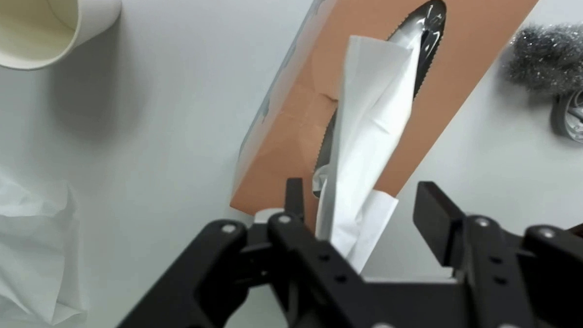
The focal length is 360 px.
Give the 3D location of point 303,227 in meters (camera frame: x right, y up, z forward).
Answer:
(0.004, -0.021, 0.120)

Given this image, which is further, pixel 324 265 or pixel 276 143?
pixel 276 143

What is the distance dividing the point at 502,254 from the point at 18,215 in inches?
17.31

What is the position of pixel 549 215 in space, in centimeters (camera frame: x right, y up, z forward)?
(32.7, -6.6, 45.3)

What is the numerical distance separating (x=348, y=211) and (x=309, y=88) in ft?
0.312

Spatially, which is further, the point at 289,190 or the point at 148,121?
the point at 148,121

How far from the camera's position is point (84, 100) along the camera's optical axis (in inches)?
14.16

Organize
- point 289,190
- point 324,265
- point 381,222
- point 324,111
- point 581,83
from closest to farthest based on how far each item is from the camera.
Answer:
point 324,265 < point 289,190 < point 381,222 < point 324,111 < point 581,83

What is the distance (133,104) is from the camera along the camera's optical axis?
0.364m

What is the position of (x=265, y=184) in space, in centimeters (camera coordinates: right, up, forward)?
(-2.0, -1.5, 27.1)

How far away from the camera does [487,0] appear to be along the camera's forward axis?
22.3 centimetres

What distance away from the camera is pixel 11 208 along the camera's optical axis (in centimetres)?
38.7

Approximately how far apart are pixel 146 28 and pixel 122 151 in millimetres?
132

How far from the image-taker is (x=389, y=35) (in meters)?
0.231

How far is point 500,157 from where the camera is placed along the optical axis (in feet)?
1.359

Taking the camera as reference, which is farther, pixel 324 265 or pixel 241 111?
pixel 241 111

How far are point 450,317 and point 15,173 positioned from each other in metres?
0.452

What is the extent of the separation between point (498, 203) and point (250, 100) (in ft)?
1.074

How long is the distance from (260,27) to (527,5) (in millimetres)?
214

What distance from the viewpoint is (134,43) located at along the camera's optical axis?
339mm

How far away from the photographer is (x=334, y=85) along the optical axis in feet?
0.796

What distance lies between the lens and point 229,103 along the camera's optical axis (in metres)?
0.369

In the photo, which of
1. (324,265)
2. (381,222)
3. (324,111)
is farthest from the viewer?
(324,111)
